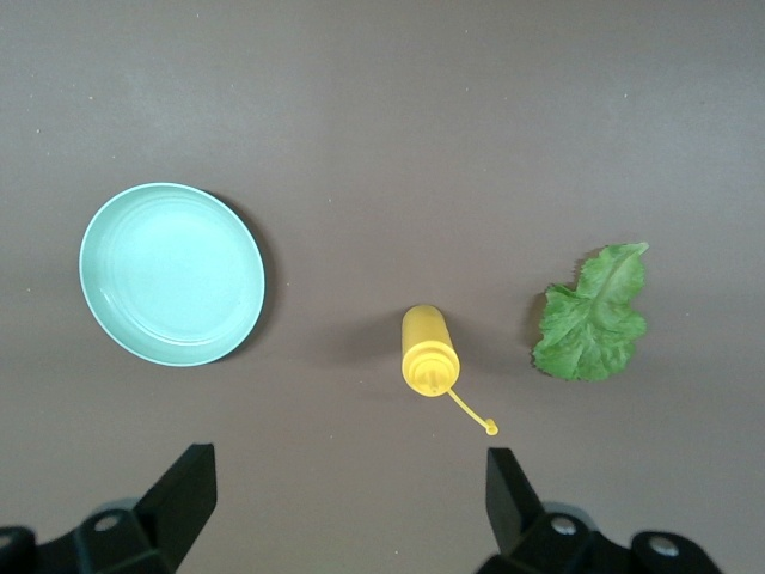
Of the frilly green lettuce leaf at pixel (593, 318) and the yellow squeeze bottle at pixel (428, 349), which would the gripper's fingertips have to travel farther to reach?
The frilly green lettuce leaf
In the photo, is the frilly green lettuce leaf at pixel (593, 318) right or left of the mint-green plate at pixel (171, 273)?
Right
